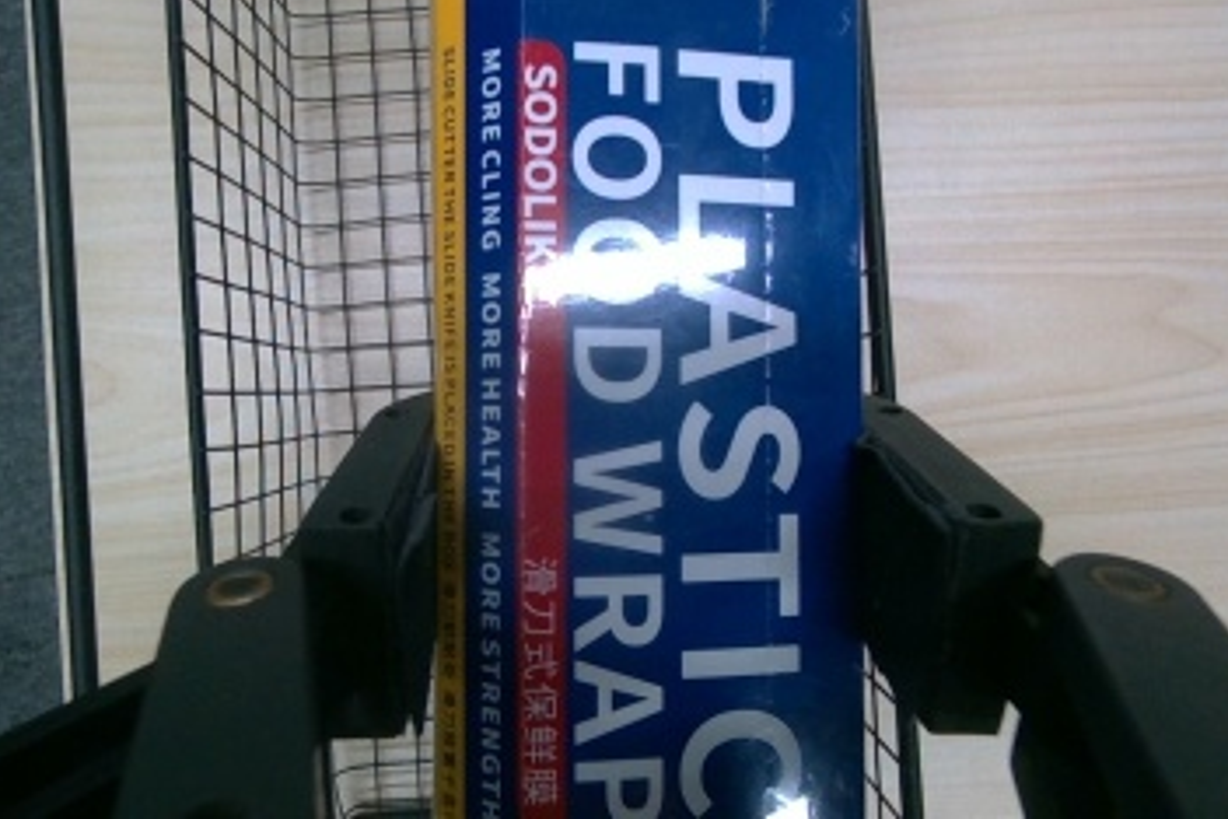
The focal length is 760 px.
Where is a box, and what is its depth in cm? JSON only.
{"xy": [648, 173], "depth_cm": 8.1}
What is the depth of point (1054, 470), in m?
0.238
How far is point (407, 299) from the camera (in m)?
0.236
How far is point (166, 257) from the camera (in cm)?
23.8
